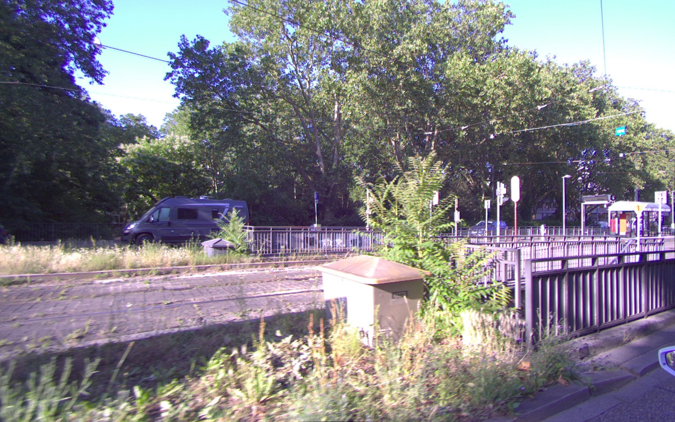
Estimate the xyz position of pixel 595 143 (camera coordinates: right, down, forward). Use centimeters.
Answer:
(3050, -801, 4137)

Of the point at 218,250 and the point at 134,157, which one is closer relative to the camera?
the point at 218,250

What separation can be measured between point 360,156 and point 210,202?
24511mm

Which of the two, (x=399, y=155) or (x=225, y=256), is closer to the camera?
(x=225, y=256)

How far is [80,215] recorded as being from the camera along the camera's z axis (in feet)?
76.4

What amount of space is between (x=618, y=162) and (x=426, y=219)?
56675 millimetres

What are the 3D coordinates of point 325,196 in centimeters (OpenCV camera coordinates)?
(-125, -144, 2973)

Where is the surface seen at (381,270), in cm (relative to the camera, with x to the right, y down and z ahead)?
(47, 62, 391)

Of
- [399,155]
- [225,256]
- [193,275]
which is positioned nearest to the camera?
[193,275]

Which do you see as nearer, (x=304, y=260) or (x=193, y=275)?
(x=193, y=275)

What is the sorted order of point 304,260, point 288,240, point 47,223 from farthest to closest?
point 47,223 → point 288,240 → point 304,260

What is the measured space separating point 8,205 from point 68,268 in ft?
51.8

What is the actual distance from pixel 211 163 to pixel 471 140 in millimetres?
44604

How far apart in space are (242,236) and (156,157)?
4092 cm

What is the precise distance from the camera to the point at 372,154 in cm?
4022

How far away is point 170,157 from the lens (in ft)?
162

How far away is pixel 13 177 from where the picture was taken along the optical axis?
18516mm

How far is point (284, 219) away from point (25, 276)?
20.0 metres

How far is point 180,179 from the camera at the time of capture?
50.3 meters

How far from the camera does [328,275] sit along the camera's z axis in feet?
30.6

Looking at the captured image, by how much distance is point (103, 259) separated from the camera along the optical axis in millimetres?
9443

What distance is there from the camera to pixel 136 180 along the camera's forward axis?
48.2 m

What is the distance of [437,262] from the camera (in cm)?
432
